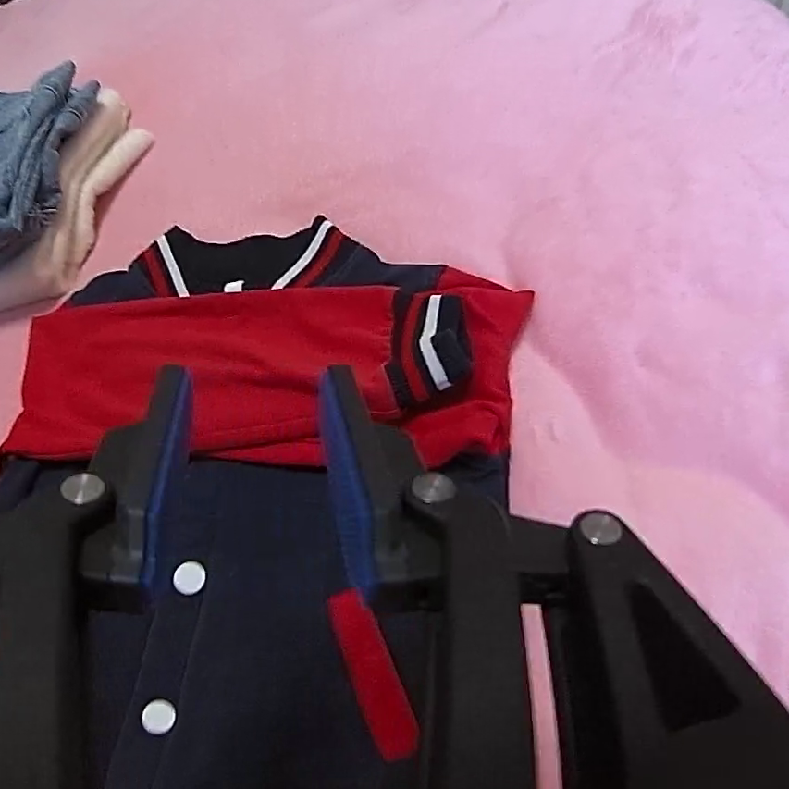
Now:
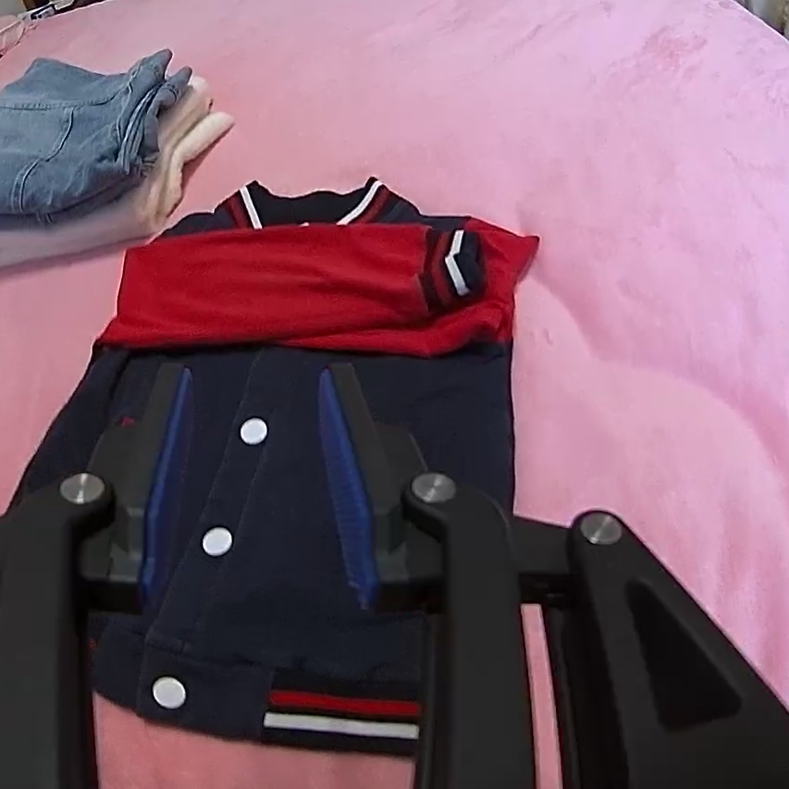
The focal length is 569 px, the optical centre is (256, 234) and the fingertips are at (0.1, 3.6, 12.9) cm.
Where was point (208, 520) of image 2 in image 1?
[145, 690]
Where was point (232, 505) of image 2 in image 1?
[170, 673]
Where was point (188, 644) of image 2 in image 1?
out of view
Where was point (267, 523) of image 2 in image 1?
[213, 696]
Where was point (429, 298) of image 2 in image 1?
[400, 396]
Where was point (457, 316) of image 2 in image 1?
[437, 420]
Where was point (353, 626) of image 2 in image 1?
out of view
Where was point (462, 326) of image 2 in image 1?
[444, 437]
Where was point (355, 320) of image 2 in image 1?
[305, 426]
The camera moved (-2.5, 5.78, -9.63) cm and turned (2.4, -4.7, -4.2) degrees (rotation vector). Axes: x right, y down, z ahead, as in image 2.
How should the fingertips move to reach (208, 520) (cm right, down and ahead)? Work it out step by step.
Match in image 1: (145, 690)
Lens distortion: too large to triangulate
Depth by eye ≈ 29.5 cm
Right of the camera ≈ -2.7 cm
Down from the camera ≈ 16.3 cm
Offset = (right, down, depth) - fingertips = (-2.7, 16.3, 29.5) - (0.1, 3.6, 12.9) = (-2.8, 12.7, 16.6) cm
If I closed now, would that point be between the fingertips? no
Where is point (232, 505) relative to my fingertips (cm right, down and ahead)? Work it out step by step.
Match in image 1: (170, 673)
Lens distortion: too large to triangulate
Depth by eye ≈ 30.0 cm
Right of the camera ≈ -1.4 cm
Down from the camera ≈ 15.6 cm
Offset = (right, down, depth) - fingertips = (-1.4, 15.6, 30.0) - (0.1, 3.6, 12.9) = (-1.5, 12.0, 17.1) cm
If I closed now, would that point be between the fingertips? no
